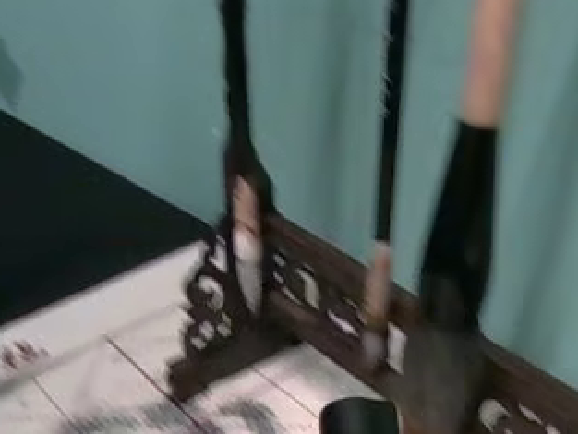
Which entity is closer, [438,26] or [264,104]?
[438,26]

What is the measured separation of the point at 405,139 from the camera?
1.326 ft

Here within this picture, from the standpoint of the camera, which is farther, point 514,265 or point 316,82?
point 316,82

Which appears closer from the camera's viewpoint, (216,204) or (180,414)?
(180,414)

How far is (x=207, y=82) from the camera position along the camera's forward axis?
510mm

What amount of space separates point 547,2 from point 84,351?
0.969 ft

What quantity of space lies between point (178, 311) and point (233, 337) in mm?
56

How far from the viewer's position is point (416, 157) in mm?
403

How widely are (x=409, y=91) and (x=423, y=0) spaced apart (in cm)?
4.6

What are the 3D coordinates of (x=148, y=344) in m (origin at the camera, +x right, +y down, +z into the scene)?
(-0.079, 0.072, 0.410)

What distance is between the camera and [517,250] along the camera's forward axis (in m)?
0.376

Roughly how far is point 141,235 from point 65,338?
0.369 feet

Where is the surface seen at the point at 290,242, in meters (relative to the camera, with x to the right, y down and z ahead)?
(0.001, 0.013, 0.340)

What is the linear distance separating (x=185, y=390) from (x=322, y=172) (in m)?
0.165

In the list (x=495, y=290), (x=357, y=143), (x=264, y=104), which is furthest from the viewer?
(x=264, y=104)

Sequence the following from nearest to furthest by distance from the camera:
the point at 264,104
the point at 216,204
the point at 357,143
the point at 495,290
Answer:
the point at 495,290, the point at 357,143, the point at 264,104, the point at 216,204

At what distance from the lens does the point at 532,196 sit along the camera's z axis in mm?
360

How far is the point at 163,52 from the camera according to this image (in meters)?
0.534

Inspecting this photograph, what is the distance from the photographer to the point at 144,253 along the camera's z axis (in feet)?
1.610

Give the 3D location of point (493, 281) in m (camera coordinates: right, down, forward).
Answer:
(0.113, 0.036, 0.394)

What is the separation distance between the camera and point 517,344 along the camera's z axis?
394 millimetres

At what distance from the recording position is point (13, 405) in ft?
1.216

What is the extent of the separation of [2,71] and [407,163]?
0.477 metres
